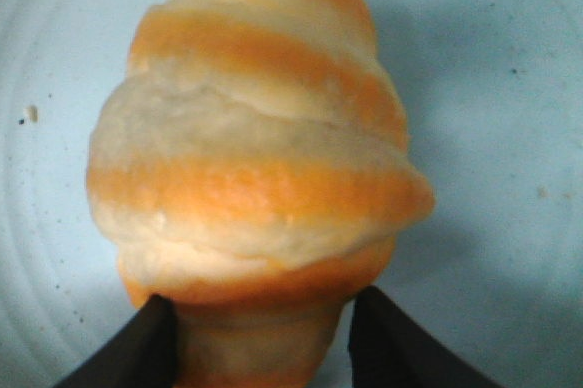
Which side, left or right, should the arm veer to deliberately nudge the plate seen at (481, 42)? -> right
Suppose the right side of the image were blacked out. Would the part of the plate seen at (481, 42) be hidden? -> yes
